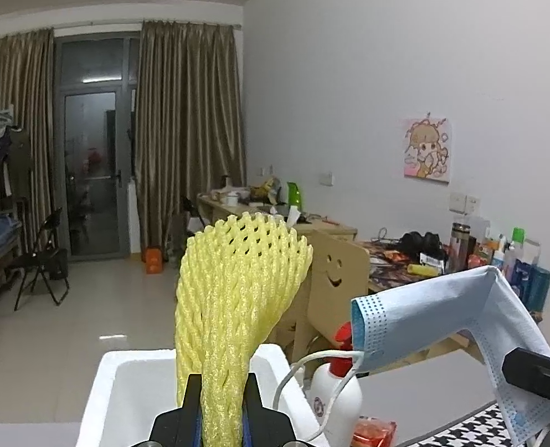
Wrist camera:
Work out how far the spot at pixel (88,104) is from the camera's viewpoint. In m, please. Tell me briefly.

Relative to the camera, the spot at pixel (88,104) sits at a depth of 3.215m.

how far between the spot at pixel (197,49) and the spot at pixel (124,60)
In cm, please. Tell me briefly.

The estimated distance from the spot at pixel (124,60) to the spot at pixel (197,49) is 81.3cm.

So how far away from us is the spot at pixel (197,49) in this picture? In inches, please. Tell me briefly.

From the lens, the spot at pixel (197,49) is about 134.8in away.

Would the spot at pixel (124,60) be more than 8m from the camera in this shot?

no

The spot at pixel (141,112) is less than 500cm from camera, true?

yes

